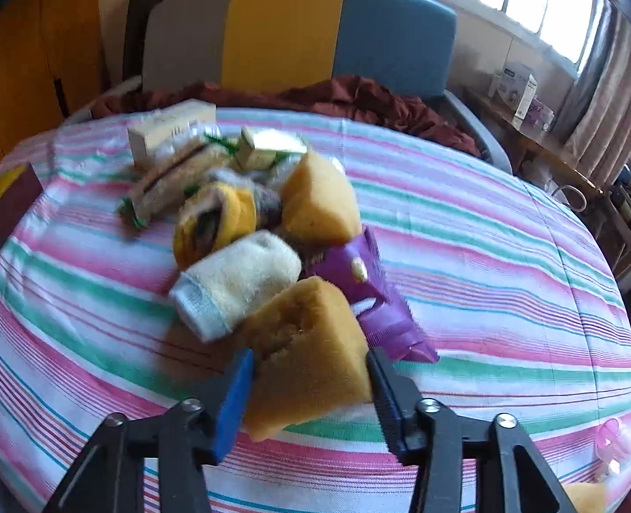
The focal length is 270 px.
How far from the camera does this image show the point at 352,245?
16.3cm

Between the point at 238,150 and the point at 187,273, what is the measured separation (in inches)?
5.41

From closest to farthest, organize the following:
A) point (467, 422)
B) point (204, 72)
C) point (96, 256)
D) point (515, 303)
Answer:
point (467, 422)
point (96, 256)
point (515, 303)
point (204, 72)

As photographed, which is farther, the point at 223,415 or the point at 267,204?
the point at 267,204

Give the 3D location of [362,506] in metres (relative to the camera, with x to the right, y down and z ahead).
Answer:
(0.026, 0.128, 0.094)

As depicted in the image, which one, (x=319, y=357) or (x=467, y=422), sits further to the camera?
(x=319, y=357)

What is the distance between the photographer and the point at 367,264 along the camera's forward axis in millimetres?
157

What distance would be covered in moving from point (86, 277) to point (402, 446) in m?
0.233

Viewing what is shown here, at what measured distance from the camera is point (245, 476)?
0.100 metres

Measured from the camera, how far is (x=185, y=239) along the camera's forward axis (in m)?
0.160

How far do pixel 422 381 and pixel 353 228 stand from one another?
10.8cm

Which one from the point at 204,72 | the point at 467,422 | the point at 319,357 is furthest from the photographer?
the point at 204,72

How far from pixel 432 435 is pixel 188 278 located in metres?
0.121

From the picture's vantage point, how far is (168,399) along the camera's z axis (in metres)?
0.119

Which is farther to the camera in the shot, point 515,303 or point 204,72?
point 204,72

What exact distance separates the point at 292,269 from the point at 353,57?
839 millimetres

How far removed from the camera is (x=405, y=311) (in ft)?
0.491

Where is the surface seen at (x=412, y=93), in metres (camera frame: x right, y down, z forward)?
(0.313, -0.531, 0.721)

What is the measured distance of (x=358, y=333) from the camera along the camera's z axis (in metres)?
0.113

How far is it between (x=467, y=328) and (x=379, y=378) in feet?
0.407

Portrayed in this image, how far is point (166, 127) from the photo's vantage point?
0.753 ft

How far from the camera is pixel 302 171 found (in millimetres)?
180

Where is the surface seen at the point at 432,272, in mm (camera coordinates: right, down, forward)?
(95, 12, 206)
